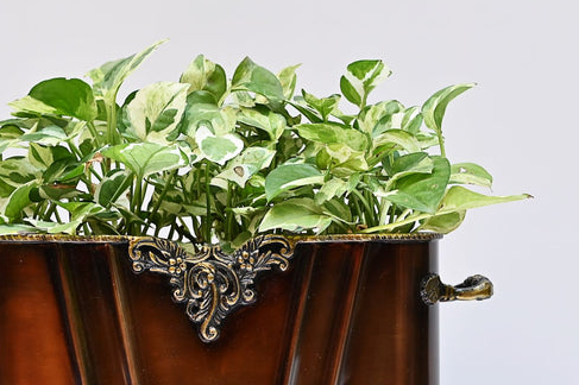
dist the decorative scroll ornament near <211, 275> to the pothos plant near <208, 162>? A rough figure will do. 7 cm
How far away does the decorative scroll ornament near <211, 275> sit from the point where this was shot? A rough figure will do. Estimated at 102 cm.
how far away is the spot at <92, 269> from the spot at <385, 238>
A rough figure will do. Just about 18 cm.
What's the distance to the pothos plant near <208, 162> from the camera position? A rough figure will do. Around 104 cm.
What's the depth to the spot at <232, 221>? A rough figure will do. Its depth is about 106 cm.
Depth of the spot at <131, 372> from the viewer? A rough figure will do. I'd estimate 103 cm.
